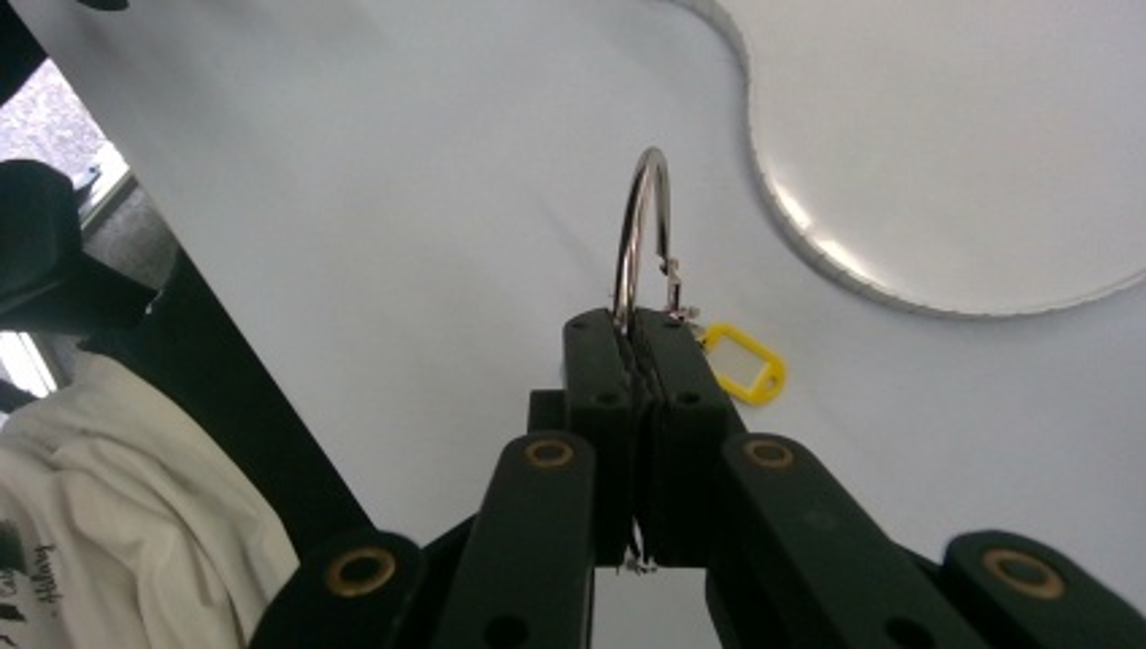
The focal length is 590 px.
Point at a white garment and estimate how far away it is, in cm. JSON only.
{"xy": [150, 561], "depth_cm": 33.7}
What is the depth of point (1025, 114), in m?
0.213
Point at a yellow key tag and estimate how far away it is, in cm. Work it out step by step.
Position in the image: (747, 363)
Opposite edges: (704, 341), (778, 391)
Size in pixels = √((778 − 704)² + (391 − 341)²) = 89 px
True size ≈ 3.5 cm
Depth = focal length × true size ÷ size in pixels = 590 × 3.5 ÷ 89 = 23.2 cm
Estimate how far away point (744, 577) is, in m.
0.066
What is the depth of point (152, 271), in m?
1.145
